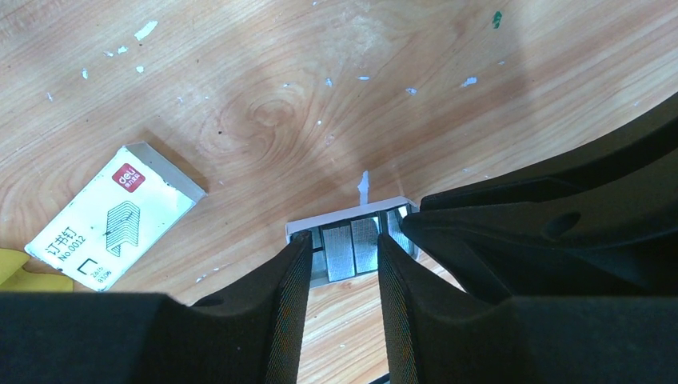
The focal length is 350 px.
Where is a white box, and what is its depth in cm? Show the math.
Position in the image: (113, 215)
Edge pixels: (64, 273), (171, 163)
Size in the image = √((171 - 64)² + (273 - 163)²) = 153 px
Physical size ≈ 5.7 cm
Depth = focal length · physical size / size in the image = 350 · 5.7 / 153 = 13.0 cm
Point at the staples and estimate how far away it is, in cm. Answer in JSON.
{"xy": [352, 250], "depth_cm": 15.2}
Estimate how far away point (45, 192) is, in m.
0.13
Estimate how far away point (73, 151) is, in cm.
12.8
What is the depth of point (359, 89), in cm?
14.0
